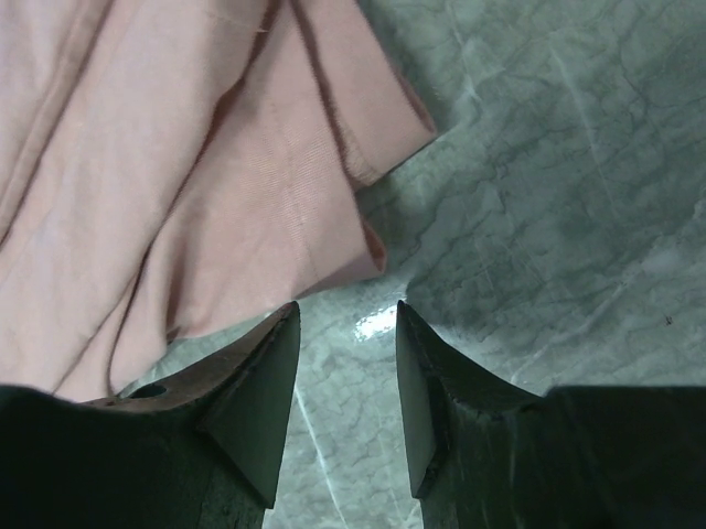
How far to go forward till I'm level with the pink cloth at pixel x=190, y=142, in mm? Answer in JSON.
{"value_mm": 31}
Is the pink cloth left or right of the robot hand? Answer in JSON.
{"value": "left"}
